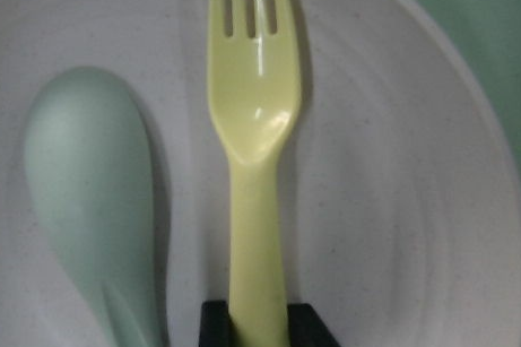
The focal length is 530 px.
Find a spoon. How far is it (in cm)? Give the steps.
Position in the image: (87, 162)
Opposite edges: (77, 67), (105, 333)
Apparent span = √((105 - 77)² + (333 - 67)²) = 267 px
Real span ≈ 7.6 cm
Distance = focal length · real span / apparent span = 530 · 7.6 / 267 = 15.1 cm
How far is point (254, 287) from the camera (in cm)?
14.2
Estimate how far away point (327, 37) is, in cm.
13.9
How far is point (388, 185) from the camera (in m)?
0.14
